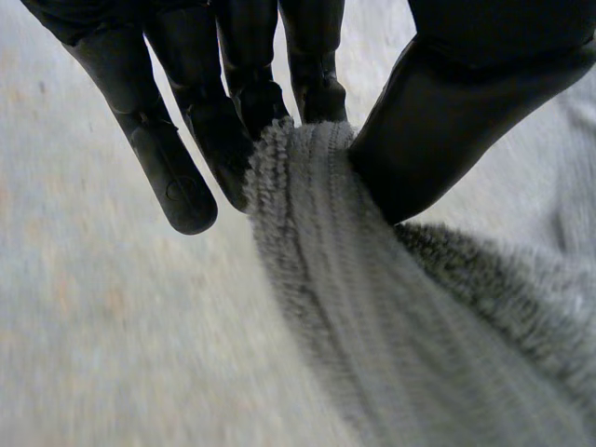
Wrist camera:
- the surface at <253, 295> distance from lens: 22.2 inches
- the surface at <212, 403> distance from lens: 19.5 inches
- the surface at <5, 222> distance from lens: 18.0 inches
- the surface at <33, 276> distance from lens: 17.8 inches
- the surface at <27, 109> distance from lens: 20.1 inches
